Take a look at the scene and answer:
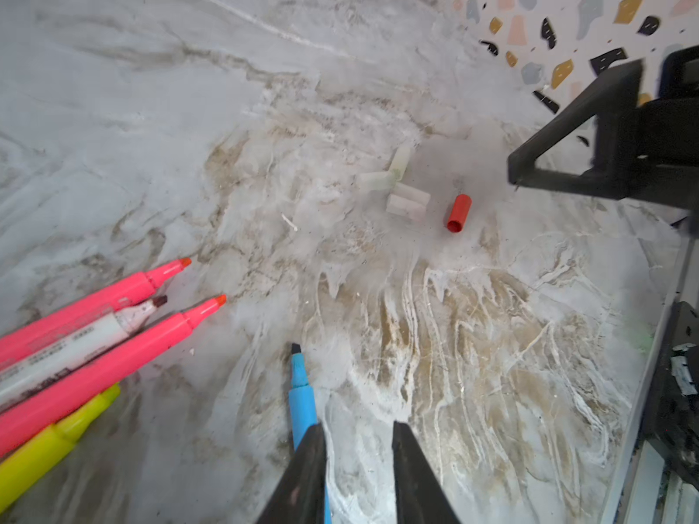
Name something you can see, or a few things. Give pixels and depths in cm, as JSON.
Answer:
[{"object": "yellow pen", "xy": [29, 463], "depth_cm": 13.2}, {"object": "white pen", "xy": [50, 358], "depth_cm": 14.8}, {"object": "blue pen", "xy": [301, 398], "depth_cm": 17.6}, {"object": "red pen cap", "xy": [459, 213], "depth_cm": 28.5}]

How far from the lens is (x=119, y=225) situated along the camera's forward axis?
0.664 ft

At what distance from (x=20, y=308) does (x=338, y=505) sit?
0.666ft

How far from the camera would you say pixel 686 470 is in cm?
23.3

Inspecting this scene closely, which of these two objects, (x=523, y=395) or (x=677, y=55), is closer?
(x=677, y=55)

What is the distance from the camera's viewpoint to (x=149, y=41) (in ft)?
0.94

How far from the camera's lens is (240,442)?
16.6 centimetres

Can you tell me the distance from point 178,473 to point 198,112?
253 mm

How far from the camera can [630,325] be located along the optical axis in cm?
30.6

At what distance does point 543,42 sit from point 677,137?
0.49 m

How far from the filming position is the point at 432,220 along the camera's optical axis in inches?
11.35

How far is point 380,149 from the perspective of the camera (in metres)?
0.31

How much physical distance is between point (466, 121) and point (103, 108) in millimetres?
377

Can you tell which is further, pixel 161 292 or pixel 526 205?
pixel 526 205

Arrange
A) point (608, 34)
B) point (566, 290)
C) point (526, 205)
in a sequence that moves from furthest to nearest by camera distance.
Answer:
point (608, 34)
point (526, 205)
point (566, 290)

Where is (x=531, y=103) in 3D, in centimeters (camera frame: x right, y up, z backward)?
(28.9, 23.4, -46.9)

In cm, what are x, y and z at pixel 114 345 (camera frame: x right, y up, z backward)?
(-12.9, -4.3, -16.6)

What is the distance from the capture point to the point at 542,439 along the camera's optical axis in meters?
0.22
